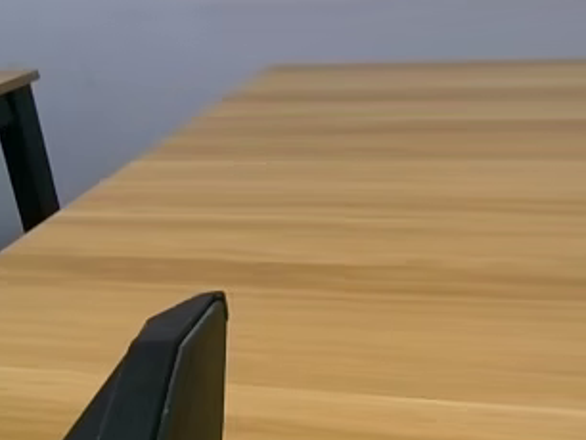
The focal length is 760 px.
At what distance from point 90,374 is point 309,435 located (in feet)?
0.36

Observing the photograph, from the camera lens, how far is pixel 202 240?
460mm

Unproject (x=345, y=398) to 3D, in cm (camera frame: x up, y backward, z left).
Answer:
(-7.2, -29.8, -2.1)

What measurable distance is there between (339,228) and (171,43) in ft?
2.77

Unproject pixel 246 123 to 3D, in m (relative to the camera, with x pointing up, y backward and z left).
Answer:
(0.087, -0.701, 0.041)

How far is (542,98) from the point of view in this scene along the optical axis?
68.5cm

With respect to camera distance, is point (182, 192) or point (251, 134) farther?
point (251, 134)

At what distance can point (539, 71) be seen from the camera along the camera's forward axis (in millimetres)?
790

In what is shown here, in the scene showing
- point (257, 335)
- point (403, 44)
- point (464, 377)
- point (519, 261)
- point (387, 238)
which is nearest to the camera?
point (464, 377)

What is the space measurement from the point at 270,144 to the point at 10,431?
1.217 feet

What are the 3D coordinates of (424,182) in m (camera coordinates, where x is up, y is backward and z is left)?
(0.025, -0.515, -0.090)

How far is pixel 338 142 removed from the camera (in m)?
0.62

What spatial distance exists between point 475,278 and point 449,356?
73 millimetres

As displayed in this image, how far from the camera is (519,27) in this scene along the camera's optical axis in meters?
1.01

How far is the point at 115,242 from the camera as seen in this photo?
18.43 inches

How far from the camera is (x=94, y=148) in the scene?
4.458 feet

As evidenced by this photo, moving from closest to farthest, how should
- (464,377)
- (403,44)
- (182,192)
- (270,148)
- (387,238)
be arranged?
(464,377)
(387,238)
(182,192)
(270,148)
(403,44)

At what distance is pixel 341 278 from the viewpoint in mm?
394

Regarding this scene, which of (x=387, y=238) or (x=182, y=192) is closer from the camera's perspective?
(x=387, y=238)

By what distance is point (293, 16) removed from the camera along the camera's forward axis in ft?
3.69

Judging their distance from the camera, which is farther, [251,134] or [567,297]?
[251,134]

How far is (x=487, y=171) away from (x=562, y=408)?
0.27m

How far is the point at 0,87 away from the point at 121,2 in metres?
0.35
